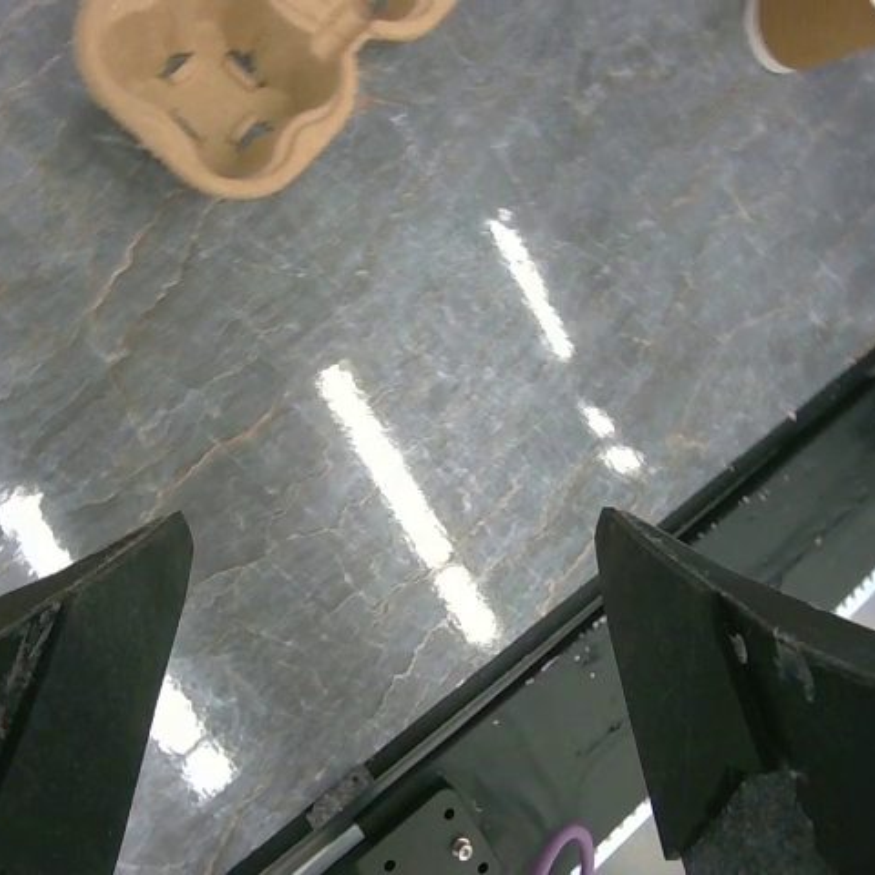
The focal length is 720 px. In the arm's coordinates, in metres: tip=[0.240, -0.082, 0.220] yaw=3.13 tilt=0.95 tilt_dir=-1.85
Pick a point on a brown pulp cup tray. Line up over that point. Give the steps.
Brown pulp cup tray: at (236, 90)
Where the gripper would land: (245, 487)
Offset right in the image ≈ -0.006 m
Offset up in the image ≈ 0.193 m
Image right, in the arm's axes = (cos(yaw), sin(yaw)) = (cos(3.13), sin(3.13)) = (-1.000, 0.012)
Image up, in the arm's axes = (-sin(yaw), cos(yaw)) = (-0.012, -1.000)
Move = offset right * image right + offset up * image up = -0.006 * (-1.000, 0.012) + 0.193 * (-0.012, -1.000) = (0.004, -0.193) m
New position = tip + move = (0.240, -0.082) + (0.004, -0.193) = (0.244, -0.275) m
Distance to move = sqrt(0.004^2 + (-0.193)^2) = 0.193 m
Already lined up (within 0.02 m)? 0.193 >= 0.02, so no
